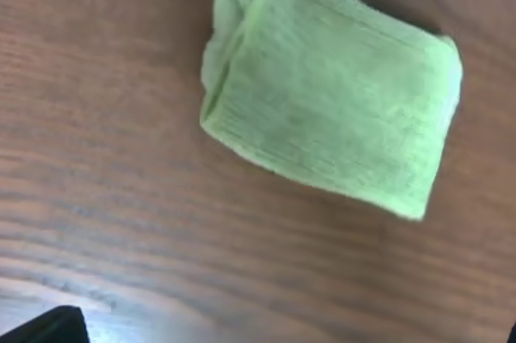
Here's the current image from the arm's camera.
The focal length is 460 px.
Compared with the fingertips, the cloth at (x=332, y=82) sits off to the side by 2.2 cm to the right.
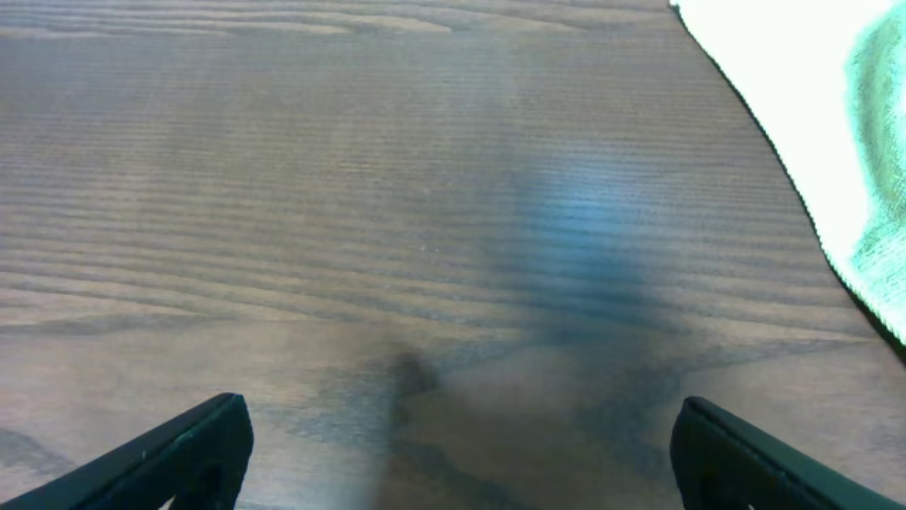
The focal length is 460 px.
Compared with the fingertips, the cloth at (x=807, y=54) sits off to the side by 18.4 cm to the right.
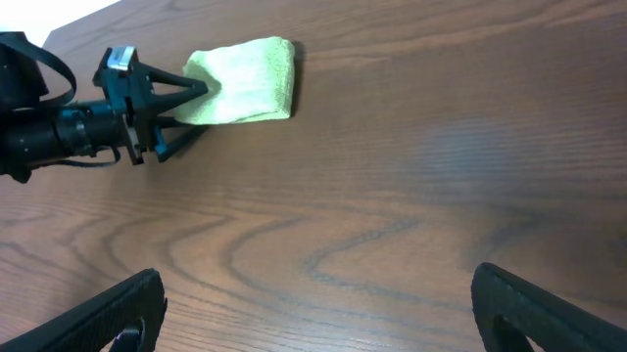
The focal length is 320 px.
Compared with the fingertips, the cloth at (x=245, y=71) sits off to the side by 7.8 cm to the left.
